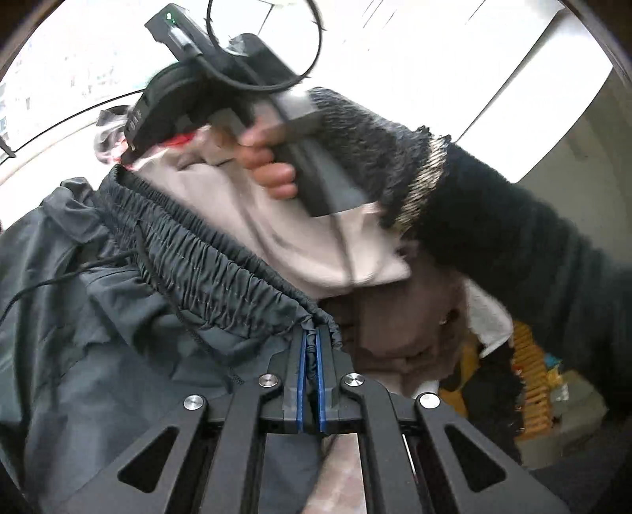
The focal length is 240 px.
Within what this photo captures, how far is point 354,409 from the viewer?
59mm

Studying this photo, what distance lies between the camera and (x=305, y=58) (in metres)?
0.752

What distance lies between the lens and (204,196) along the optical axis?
13.8 cm

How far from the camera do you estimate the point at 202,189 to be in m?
0.138

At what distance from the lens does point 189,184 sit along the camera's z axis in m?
0.132
